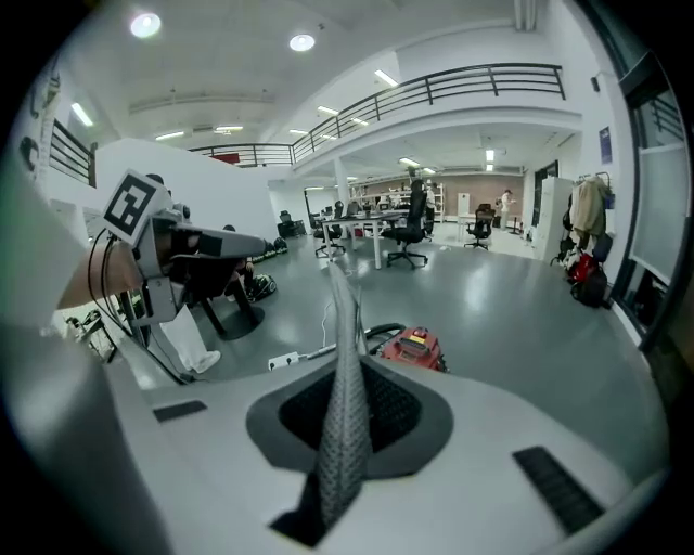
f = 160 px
> Ranking the spot at column 321, row 164 and the spot at column 246, row 184 by distance from the camera, which comes out farther? Reply in plain English.
As for the spot at column 321, row 164 and the spot at column 246, row 184, the farther away is the spot at column 321, row 164.
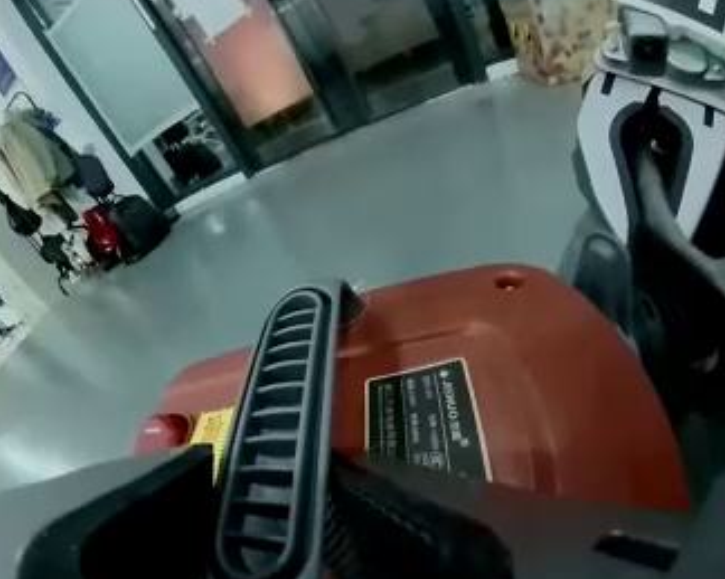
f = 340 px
> Ranking the spot at column 260, row 141 and the spot at column 251, row 247 by distance from the camera, which comes out farther? Reply in plain English.
As for the spot at column 260, row 141 and the spot at column 251, row 247, the farther away is the spot at column 260, row 141.
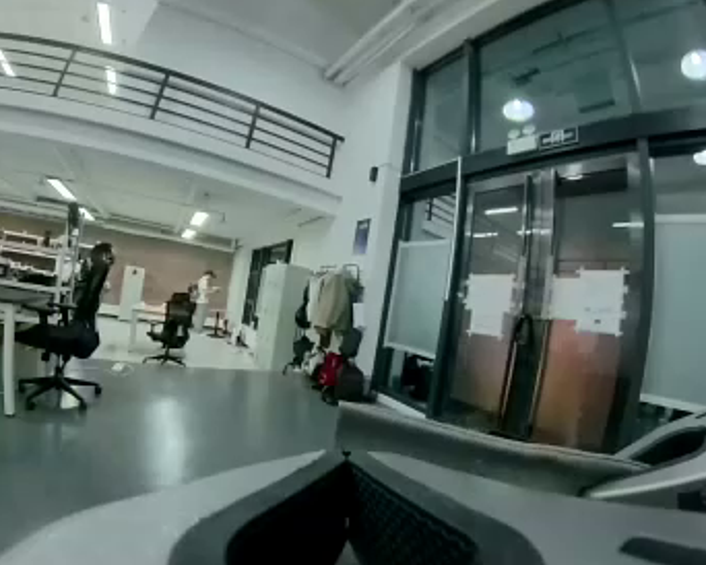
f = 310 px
> Ranking the spot at column 356, row 87 and the spot at column 188, row 93 by distance from the camera, which comes out farther? Reply in plain English.
As for the spot at column 356, row 87 and the spot at column 188, row 93, the farther away is the spot at column 356, row 87.
